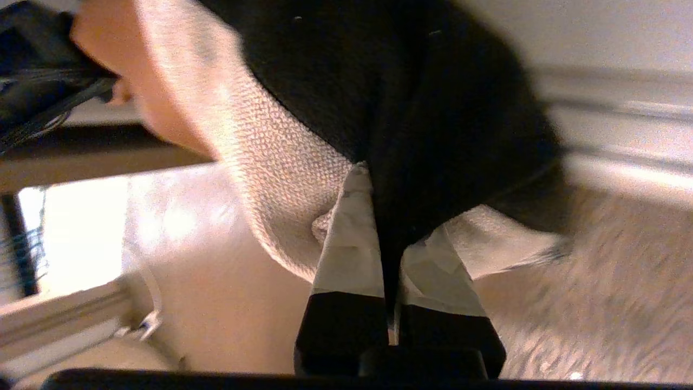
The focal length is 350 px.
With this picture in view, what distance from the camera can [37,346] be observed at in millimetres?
1324

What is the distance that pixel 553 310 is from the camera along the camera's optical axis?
1.394 ft

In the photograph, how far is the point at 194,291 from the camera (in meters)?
1.10

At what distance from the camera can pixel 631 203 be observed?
1.166ft

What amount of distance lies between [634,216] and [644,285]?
0.246 ft

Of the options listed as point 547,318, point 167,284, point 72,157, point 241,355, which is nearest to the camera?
point 547,318

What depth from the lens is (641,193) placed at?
13.66 inches

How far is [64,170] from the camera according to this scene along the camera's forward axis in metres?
0.56

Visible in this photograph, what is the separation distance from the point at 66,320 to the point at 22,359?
168 millimetres

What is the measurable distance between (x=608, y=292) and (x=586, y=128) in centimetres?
18.7

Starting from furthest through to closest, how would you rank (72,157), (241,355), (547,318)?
1. (241,355)
2. (72,157)
3. (547,318)

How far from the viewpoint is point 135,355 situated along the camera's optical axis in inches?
54.91

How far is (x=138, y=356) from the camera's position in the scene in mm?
1390

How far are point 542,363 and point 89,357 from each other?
1.64 m

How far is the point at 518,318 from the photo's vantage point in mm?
453

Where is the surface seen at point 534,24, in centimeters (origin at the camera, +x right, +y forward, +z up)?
(17.9, 33.6, 16.7)

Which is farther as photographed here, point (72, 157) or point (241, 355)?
point (241, 355)

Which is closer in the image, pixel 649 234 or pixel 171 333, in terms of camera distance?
pixel 649 234

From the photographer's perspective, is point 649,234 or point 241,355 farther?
point 241,355

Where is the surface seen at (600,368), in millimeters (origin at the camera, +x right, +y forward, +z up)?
(293, 405, -201)

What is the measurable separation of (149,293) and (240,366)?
0.61 meters

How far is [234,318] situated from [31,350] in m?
0.98

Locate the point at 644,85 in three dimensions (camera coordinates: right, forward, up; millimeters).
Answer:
(256, 302, 96)
